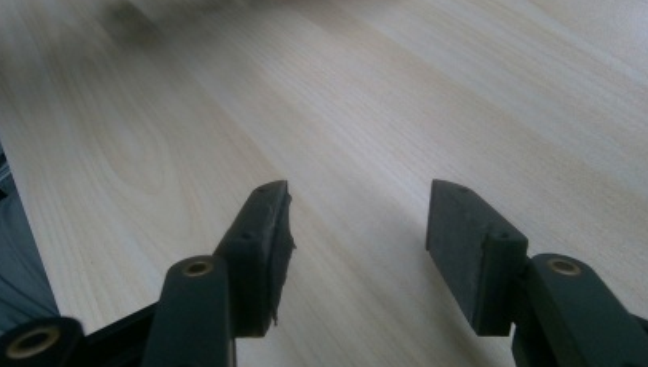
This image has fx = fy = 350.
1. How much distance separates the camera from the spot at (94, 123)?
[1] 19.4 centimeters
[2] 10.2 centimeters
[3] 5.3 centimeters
1
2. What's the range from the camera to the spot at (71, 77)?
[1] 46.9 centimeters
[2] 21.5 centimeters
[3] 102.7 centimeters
2
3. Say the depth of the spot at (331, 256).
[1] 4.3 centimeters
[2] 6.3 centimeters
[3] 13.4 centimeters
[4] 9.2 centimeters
3
